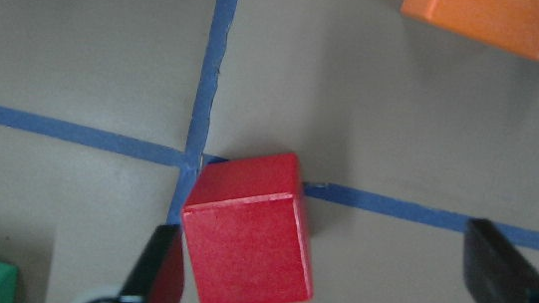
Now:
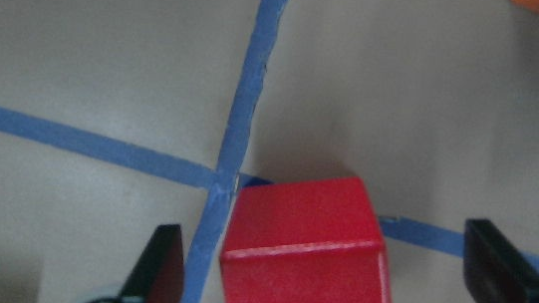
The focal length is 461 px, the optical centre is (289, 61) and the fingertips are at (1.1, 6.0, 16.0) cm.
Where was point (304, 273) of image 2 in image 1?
[241, 219]
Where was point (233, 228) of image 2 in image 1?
[194, 191]
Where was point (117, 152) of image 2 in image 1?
[108, 142]
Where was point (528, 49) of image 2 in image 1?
[417, 50]
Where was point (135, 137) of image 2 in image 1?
[122, 129]
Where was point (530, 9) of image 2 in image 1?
[415, 20]
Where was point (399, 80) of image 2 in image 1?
[321, 77]
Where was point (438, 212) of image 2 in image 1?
[357, 178]
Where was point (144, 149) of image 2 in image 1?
[129, 138]
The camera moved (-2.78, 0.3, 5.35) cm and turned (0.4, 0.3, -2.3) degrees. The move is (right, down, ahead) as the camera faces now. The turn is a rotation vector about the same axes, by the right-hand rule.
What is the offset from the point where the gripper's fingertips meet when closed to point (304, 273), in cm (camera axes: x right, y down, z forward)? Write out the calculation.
In image 1: (241, 219)
Lens distortion: small
Corrected for the turn = (241, 219) rotated by (-0.4, -0.3, 2.3) degrees = (232, 221)
Parallax in x = 232 - 304 = -72 px
Pixels from centre = 232 - 289 = -57 px
Depth = (focal length × move right - pixels from centre × move ahead) / parallax = (461 × (-2.78) - (-57) × 5.35) / (-72) = (-1281.58 - (-304.95)) / (-72) = -976.63 / (-72) = 13.6 cm
Right of the camera = (x - centre x) × depth / focal length = (304 - 289) × 13.6 / 461 = 0.4 cm
Down from the camera = (y - centre y) × depth / focal length = (273 - 61) × 13.6 / 461 = 6.3 cm
From the fingertips = (right, down, depth) - fingertips = (0.4, 6.3, 13.6) - (1.1, 6.0, 16.0) = (-0.7, 0.3, -2.4) cm
Would the fingertips close on that exact spot? yes
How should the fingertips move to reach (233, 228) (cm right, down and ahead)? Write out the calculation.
In image 1: (194, 191)
Lens distortion: small
Corrected for the turn = (194, 191) rotated by (-0.4, -0.3, 2.3) degrees = (186, 191)
Parallax in x = 186 - 233 = -47 px
Pixels from centre = 186 - 289 = -103 px
Depth = (focal length × move right - pixels from centre × move ahead) / parallax = (461 × (-2.78) - (-103) × 5.35) / (-47) = (-1281.58 - (-551.05)) / (-47) = -730.53 / (-47) = 15.5 cm
Right of the camera = (x - centre x) × depth / focal length = (233 - 289) × 15.5 / 461 = -1.9 cm
Down from the camera = (y - centre y) × depth / focal length = (228 - 61) × 15.5 / 461 = 5.6 cm
From the fingertips = (right, down, depth) - fingertips = (-1.9, 5.6, 15.5) - (1.1, 6.0, 16.0) = (-3.0, -0.4, -0.5) cm
Would the fingertips close on that exact spot? maybe
